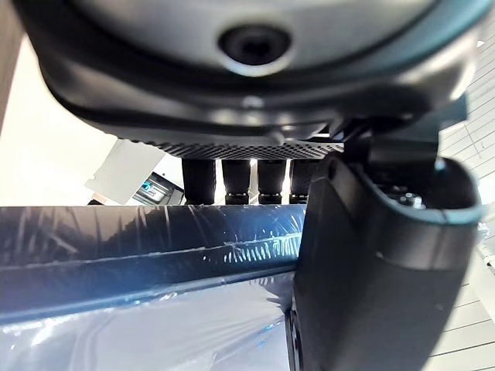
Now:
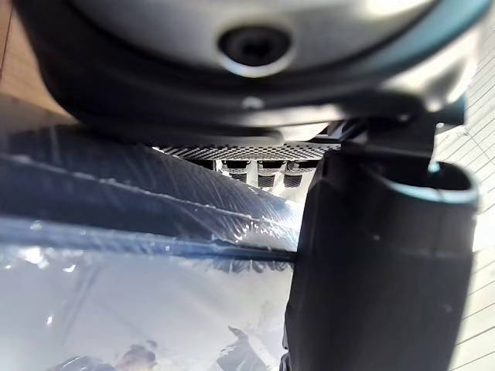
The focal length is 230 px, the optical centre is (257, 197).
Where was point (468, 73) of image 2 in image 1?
on the gripper
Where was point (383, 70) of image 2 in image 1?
on the gripper
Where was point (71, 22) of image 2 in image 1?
on the gripper
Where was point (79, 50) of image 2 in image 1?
on the gripper
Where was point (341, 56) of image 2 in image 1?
on the gripper
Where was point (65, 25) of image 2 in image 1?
on the gripper
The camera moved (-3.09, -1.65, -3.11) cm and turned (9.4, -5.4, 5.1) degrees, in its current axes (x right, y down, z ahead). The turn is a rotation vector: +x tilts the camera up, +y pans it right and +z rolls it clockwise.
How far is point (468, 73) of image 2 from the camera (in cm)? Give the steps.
Same point in image 1: it moves with the camera, so can't triangulate
Estimated depth ≈ 4.5 cm
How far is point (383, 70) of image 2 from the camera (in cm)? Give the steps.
Same point in image 1: it moves with the camera, so can't triangulate
Estimated depth ≈ 4.2 cm
